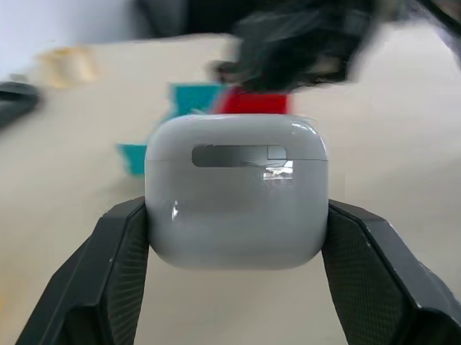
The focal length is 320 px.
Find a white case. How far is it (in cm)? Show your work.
Pixel: (238, 195)
Opposite edges: (146, 191), (327, 191)
Size in pixels = 327 - 146 = 181 px
Actual size ~ 5.1 cm
Distance = focal length * actual size / size in pixels = 320 * 5.1 / 181 = 9.0 cm
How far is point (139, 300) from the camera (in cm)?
8.6
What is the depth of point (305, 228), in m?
0.09
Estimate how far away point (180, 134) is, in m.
0.09
